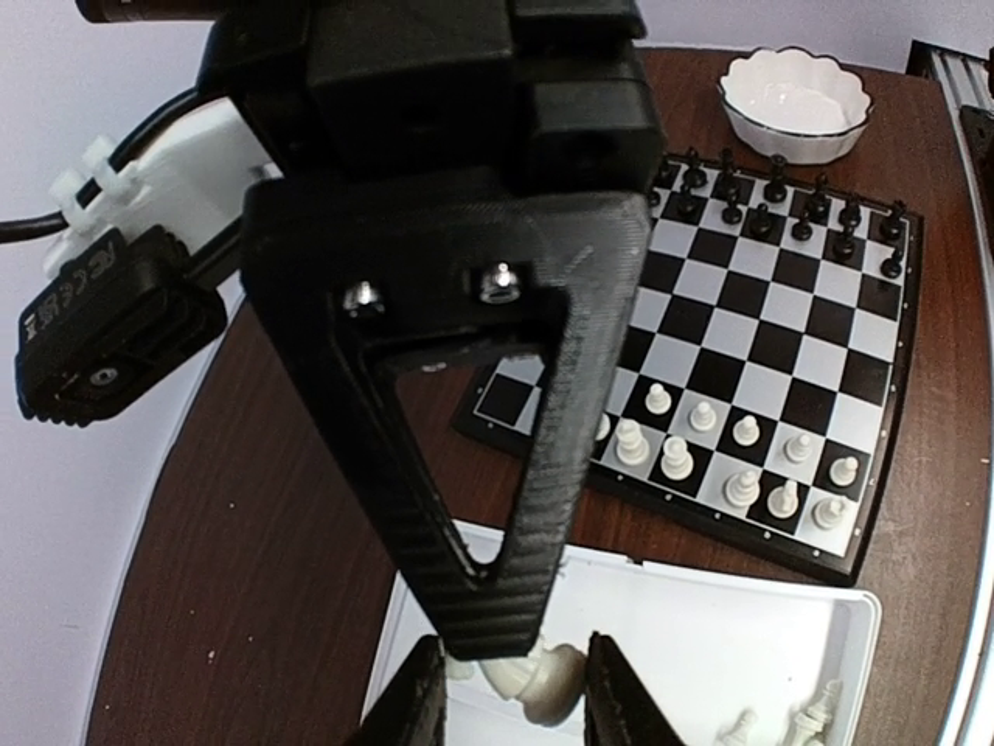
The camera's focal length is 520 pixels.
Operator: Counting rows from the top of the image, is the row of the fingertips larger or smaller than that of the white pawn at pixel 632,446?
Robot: Larger.
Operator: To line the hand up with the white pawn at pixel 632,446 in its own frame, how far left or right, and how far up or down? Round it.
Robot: Right: 7 centimeters; down: 7 centimeters.
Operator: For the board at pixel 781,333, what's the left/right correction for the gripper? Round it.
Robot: Right: 17 centimeters.
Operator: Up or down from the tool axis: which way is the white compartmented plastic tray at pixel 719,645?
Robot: Down.
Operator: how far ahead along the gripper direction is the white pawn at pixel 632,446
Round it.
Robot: 20 centimeters.
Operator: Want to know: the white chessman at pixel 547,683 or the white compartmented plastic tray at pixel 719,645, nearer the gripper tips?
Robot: The white chessman.
